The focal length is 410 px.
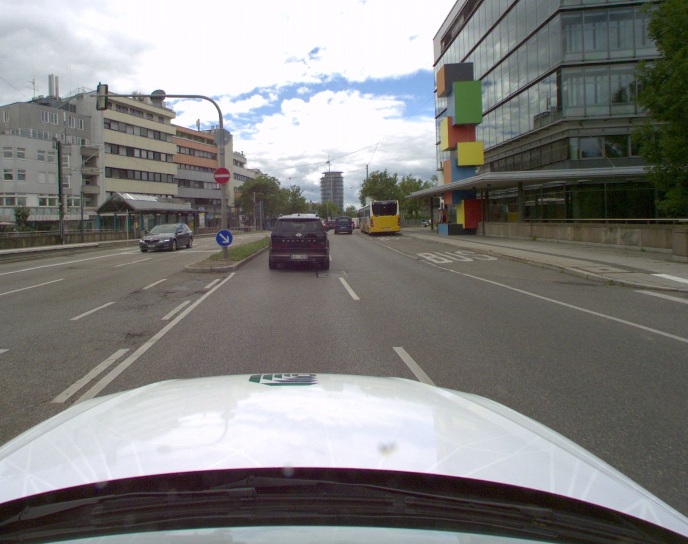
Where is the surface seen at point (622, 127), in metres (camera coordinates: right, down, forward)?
(16.09, -8.55, 26.41)

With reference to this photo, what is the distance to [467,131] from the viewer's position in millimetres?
30080

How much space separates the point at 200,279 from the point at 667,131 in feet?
53.5

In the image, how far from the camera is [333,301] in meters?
7.98

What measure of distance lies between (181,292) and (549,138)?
1092 inches

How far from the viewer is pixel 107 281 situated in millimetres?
10014

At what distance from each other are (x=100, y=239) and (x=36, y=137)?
29.2 meters

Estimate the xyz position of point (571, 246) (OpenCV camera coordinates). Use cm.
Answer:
(882, -113, 1815)

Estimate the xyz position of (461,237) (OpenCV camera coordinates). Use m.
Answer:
(7.00, -2.23, 26.92)

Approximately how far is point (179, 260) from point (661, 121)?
18.0m

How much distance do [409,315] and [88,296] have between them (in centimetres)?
641

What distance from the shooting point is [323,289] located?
30.5 feet

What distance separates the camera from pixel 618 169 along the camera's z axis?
76.8ft

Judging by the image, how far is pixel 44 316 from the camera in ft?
20.7

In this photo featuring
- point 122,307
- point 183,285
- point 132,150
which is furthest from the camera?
point 132,150

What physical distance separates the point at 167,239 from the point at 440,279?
14401 millimetres

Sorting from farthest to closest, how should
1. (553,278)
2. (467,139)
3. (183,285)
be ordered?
(467,139)
(553,278)
(183,285)

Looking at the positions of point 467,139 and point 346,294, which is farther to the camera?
point 467,139

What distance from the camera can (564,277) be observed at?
37.1 ft

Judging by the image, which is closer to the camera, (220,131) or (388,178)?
(220,131)

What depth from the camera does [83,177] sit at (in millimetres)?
56298

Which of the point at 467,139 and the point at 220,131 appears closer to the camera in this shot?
the point at 220,131

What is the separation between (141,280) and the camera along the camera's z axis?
1023 centimetres
